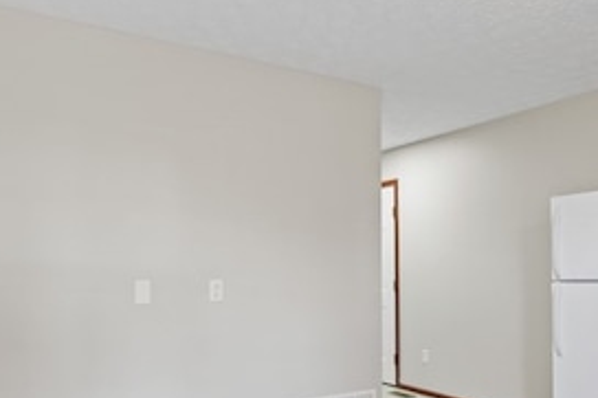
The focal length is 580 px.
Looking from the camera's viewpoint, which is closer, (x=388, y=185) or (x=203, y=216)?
(x=203, y=216)

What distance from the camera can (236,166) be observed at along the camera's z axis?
3540 mm

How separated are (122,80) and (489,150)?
3086 mm

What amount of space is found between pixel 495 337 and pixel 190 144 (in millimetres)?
3000

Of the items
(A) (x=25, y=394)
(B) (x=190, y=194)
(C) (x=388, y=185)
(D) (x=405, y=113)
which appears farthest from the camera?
(C) (x=388, y=185)

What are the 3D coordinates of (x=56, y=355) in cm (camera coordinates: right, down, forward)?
(-122, 79, 287)

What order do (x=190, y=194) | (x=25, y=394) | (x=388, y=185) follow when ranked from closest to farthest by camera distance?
(x=25, y=394) < (x=190, y=194) < (x=388, y=185)

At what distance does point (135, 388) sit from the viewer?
10.0ft

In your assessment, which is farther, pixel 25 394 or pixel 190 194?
pixel 190 194

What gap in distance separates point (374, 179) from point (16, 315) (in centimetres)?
239

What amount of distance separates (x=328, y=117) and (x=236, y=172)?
79cm

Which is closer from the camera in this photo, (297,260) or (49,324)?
(49,324)

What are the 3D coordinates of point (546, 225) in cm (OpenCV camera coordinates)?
(190, 22, 443)

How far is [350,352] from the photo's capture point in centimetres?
383

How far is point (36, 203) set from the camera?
293 cm

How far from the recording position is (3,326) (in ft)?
9.12

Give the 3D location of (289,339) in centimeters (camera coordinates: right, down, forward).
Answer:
(-6, 90, 360)

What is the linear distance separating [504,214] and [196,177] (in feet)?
8.73

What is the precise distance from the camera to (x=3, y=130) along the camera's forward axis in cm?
290

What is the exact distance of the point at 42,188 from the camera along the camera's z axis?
9.70 ft

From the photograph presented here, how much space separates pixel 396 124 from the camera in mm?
5039

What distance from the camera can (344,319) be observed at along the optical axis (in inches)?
151

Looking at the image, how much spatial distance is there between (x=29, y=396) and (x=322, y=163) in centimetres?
218
